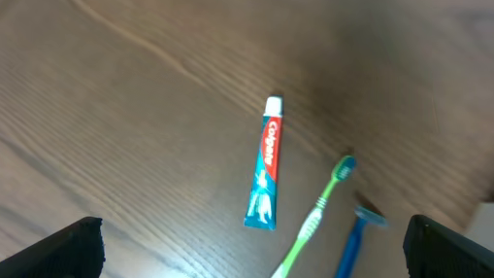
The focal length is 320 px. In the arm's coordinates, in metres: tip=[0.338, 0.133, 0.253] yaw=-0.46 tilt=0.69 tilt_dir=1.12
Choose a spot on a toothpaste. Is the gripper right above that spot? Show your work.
Toothpaste: pixel (259, 219)
Spot straight below the gripper: (247, 207)
Error right in the image ≈ 0.013 m
Error up in the image ≈ -0.013 m
Image right, in the arm's axes = (cos(yaw), sin(yaw)) = (cos(-0.46), sin(-0.46)) = (0.896, -0.444)
Image up, in the arm's axes = (-sin(yaw), cos(yaw)) = (0.444, 0.896)
Move = error right * image right + error up * image up = 0.013 * (0.896, -0.444) + (-0.013) * (0.444, 0.896) = (0.006, -0.017) m
Goal = tip + move = (0.338, 0.133) + (0.006, -0.017) = (0.344, 0.116) m
Length of the move = sqrt(0.006^2 + (-0.017)^2) = 0.018 m
Lined up (within 0.02 m)? 0.018 < 0.02, so yes
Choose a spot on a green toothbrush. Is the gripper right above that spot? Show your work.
Green toothbrush: pixel (345, 165)
Spot straight below the gripper: (247, 207)
Error right in the image ≈ 0.112 m
Error up in the image ≈ 0.047 m
Image right, in the arm's axes = (cos(yaw), sin(yaw)) = (cos(-0.46), sin(-0.46)) = (0.896, -0.444)
Image up, in the arm's axes = (-sin(yaw), cos(yaw)) = (0.444, 0.896)
Move = error right * image right + error up * image up = 0.112 * (0.896, -0.444) + 0.047 * (0.444, 0.896) = (0.121, -0.008) m
Goal = tip + move = (0.338, 0.133) + (0.121, -0.008) = (0.459, 0.125) m
Length of the move = sqrt(0.121^2 + (-0.008)^2) = 0.121 m
Lined up (within 0.02 m)? 0.121 >= 0.02, so no
